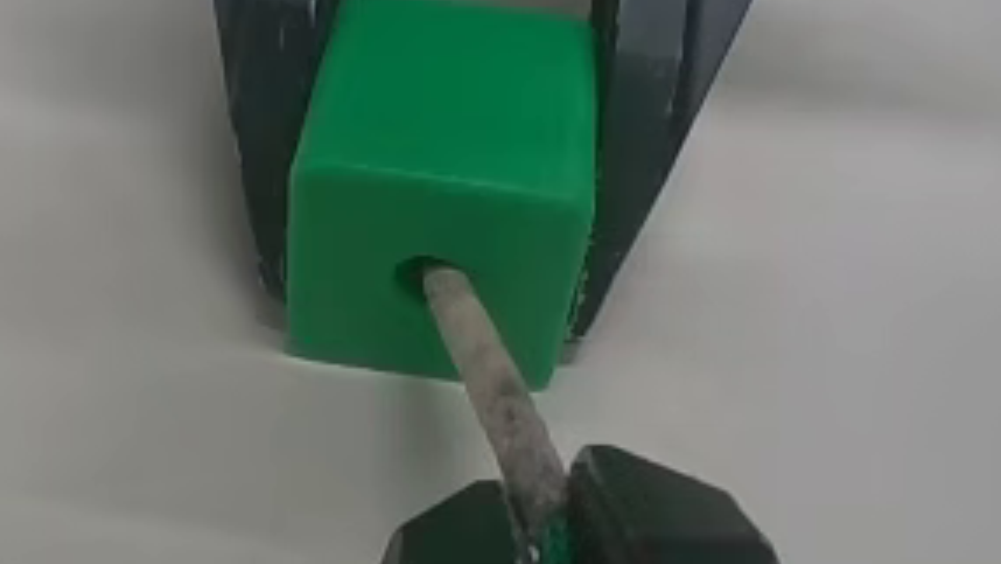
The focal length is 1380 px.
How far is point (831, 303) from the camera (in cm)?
16.1
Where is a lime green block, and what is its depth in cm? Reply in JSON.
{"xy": [449, 113], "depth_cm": 13.8}
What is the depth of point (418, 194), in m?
0.132
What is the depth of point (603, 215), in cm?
14.4
